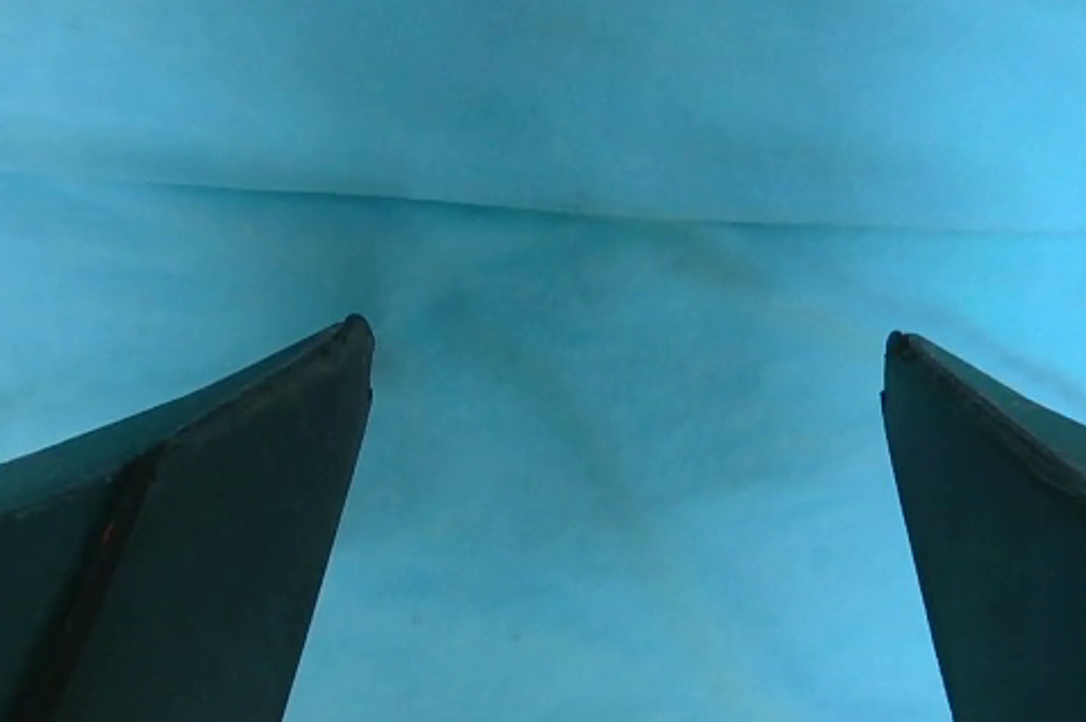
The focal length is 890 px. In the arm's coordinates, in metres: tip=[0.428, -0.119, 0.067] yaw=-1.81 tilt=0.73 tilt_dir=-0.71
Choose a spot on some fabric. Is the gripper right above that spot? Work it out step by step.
Fabric: at (625, 82)
Spot straight below the gripper: (547, 268)
Gap right in the picture: about 0.017 m
Gap up in the picture: about 0.040 m
Picture right, in the arm's axes = (cos(yaw), sin(yaw)) = (cos(-1.81), sin(-1.81)) = (-0.237, -0.972)
Picture up, in the arm's axes = (-sin(yaw), cos(yaw)) = (0.972, -0.237)
Move = gap right * picture right + gap up * picture up = 0.017 * (-0.237, -0.972) + 0.040 * (0.972, -0.237) = (0.035, -0.026) m
New position = tip + move = (0.428, -0.119) + (0.035, -0.026) = (0.463, -0.145) m
Length of the move = sqrt(0.035^2 + (-0.026)^2) = 0.044 m
Lined up (within 0.02 m)? 0.044 >= 0.02, so no
